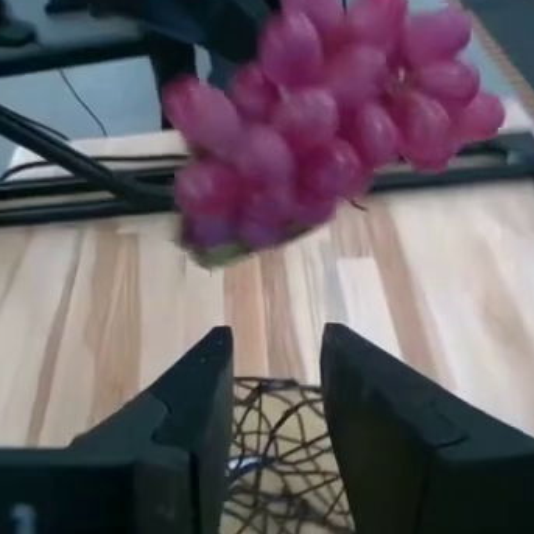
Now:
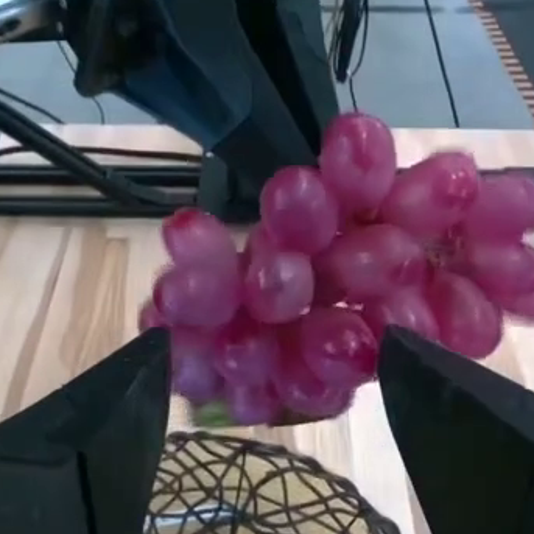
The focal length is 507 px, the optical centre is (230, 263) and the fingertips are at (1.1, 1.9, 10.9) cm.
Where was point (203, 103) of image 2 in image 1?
[188, 0]
